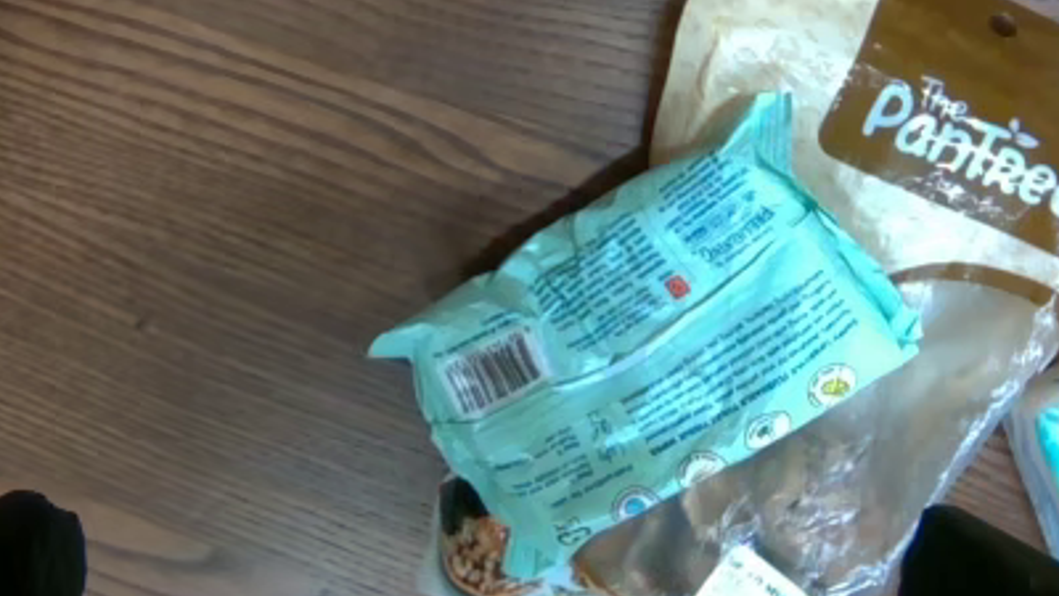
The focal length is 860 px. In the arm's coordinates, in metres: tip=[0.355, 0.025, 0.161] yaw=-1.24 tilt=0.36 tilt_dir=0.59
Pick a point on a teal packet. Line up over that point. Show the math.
Teal packet: at (687, 316)
Spot straight below the gripper: (526, 314)
Gap right in the picture: about 0.041 m
Gap up in the picture: about 0.002 m
Picture right, in the arm's axes = (cos(yaw), sin(yaw)) = (cos(-1.24), sin(-1.24)) = (0.325, -0.946)
Picture up, in the arm's axes = (-sin(yaw), cos(yaw)) = (0.946, 0.325)
Move = gap right * picture right + gap up * picture up = 0.041 * (0.325, -0.946) + 0.002 * (0.946, 0.325) = (0.015, -0.038) m
Goal = tip + move = (0.355, 0.025) + (0.015, -0.038) = (0.370, -0.013) m
Length of the move = sqrt(0.015^2 + (-0.038)^2) = 0.041 m
Already lined up (within 0.02 m)? 0.041 >= 0.02, so no
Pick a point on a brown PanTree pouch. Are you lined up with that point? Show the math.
Brown PanTree pouch: at (999, 154)
Spot straight below the gripper: (526, 314)
Gap right in the picture: about 0.114 m
Gap up in the picture: about 0.043 m
Picture right, in the arm's axes = (cos(yaw), sin(yaw)) = (cos(-1.24), sin(-1.24)) = (0.325, -0.946)
Picture up, in the arm's axes = (-sin(yaw), cos(yaw)) = (0.946, 0.325)
Move = gap right * picture right + gap up * picture up = 0.114 * (0.325, -0.946) + 0.043 * (0.946, 0.325) = (0.078, -0.094) m
Goal = tip + move = (0.355, 0.025) + (0.078, -0.094) = (0.433, -0.069) m
Length of the move = sqrt(0.078^2 + (-0.094)^2) = 0.122 m
Lined up (within 0.02 m)? 0.122 >= 0.02, so no
